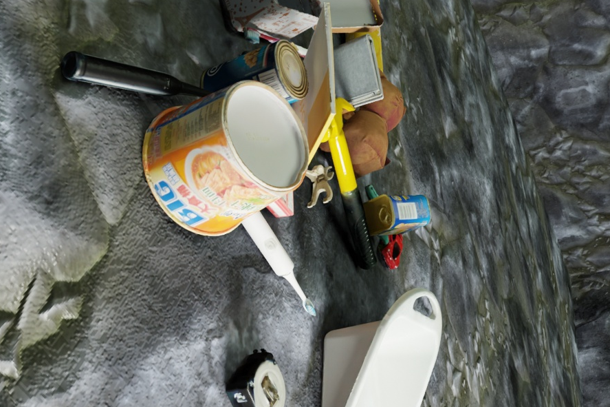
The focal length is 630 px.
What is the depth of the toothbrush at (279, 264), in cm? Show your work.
Edges: (249, 215), (316, 315)
True span parallel to the image plane ≈ 14.9 cm
Span in pixels = sqrt((316 - 249)^2 + (315 - 215)^2) = 120 px
Depth = focal length * true span / span in pixels = 630 * 14.9 / 120 = 78.2 cm
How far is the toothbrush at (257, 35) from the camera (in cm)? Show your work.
Edges: (244, 33), (306, 54)
True span parallel to the image plane ≈ 9.3 cm
Span in pixels = sqrt((306 - 244)^2 + (54 - 33)^2) = 65 px
Depth = focal length * true span / span in pixels = 630 * 9.3 / 65 = 90.1 cm
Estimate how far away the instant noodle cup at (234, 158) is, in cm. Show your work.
Edges: (153, 194), (300, 120)
True span parallel to the image plane ≈ 17.2 cm
Span in pixels = sqrt((300 - 153)^2 + (194 - 120)^2) = 165 px
Depth = focal length * true span / span in pixels = 630 * 17.2 / 165 = 65.7 cm
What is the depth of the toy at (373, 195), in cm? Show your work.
Edges: (369, 184), (386, 244)
True span parallel to the image plane ≈ 11.1 cm
Span in pixels = sqrt((386 - 369)^2 + (244 - 184)^2) = 62 px
Depth = focal length * true span / span in pixels = 630 * 11.1 / 62 = 112.8 cm
